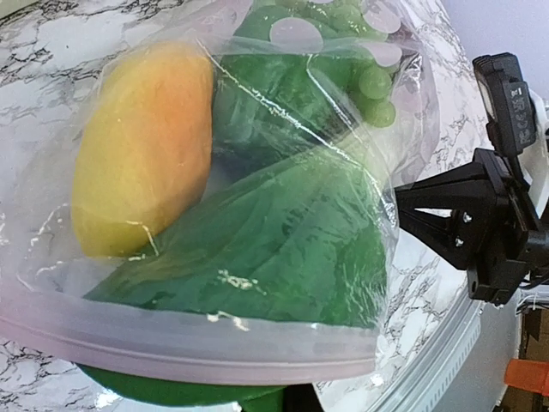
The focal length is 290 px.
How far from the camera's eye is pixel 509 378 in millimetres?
515

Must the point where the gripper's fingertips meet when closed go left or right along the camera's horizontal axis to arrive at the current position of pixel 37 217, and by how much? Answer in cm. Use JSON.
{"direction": "left", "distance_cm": 12.6}

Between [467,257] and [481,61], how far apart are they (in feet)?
0.413

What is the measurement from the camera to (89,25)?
0.127 metres

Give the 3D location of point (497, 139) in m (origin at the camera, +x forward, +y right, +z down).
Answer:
(0.126, 0.120, -0.040)

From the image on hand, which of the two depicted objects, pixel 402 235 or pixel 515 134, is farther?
pixel 402 235

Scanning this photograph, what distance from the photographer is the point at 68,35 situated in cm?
12.0

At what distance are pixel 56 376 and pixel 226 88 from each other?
0.178m

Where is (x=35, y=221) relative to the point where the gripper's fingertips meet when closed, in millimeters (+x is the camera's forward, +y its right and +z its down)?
(19, -127, -48)

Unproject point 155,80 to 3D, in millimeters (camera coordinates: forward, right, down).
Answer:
(100, -49, -52)

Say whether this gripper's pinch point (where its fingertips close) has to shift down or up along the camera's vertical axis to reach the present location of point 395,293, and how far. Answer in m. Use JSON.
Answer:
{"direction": "down", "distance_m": 0.024}

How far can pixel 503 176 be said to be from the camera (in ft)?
0.496

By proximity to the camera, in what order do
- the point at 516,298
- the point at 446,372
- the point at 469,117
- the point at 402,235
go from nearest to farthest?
1. the point at 402,235
2. the point at 446,372
3. the point at 469,117
4. the point at 516,298

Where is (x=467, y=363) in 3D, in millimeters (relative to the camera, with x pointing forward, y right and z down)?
(354, 302, 243)

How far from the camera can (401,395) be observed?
0.255 metres

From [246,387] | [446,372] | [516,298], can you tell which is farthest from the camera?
[516,298]

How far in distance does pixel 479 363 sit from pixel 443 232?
1.339 feet

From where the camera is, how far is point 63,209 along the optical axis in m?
0.121

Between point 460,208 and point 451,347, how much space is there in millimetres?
276

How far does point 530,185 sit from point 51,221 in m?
0.276

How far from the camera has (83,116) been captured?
0.128 meters

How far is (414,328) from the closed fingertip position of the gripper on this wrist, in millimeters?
236

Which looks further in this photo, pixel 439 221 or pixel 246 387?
pixel 439 221

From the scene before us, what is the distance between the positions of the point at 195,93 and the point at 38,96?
10.0cm

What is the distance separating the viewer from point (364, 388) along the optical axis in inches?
8.80

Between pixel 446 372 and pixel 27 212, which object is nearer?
pixel 27 212

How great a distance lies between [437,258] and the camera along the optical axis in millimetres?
299
